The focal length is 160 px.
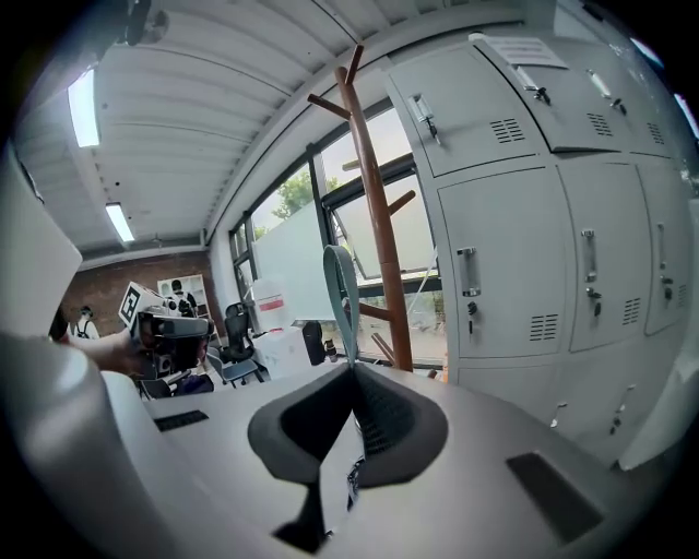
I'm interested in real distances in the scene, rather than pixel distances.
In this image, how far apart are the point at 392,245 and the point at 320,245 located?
57.61 inches

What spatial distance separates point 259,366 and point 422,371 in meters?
2.522

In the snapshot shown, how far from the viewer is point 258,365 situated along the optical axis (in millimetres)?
2375

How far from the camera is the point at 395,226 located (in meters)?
1.305

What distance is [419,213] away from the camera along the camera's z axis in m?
1.175

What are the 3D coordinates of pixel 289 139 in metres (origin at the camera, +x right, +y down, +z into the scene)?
(-0.616, -1.454, 1.325)

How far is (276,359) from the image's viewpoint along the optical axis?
1.266 m

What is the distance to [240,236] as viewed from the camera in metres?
2.978

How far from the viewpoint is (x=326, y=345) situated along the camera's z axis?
1750 millimetres

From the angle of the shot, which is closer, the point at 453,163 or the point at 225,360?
the point at 453,163

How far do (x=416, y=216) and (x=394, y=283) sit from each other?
1.148 m

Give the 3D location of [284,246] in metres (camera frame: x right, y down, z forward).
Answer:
(-0.844, -0.449, 2.015)

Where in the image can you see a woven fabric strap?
(341, 289)

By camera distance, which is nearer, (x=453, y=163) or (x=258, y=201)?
(x=453, y=163)

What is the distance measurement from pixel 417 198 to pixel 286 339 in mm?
1568

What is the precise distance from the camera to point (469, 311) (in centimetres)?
33.2

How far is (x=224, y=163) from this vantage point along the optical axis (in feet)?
5.352

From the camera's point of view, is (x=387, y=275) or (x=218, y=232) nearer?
(x=387, y=275)
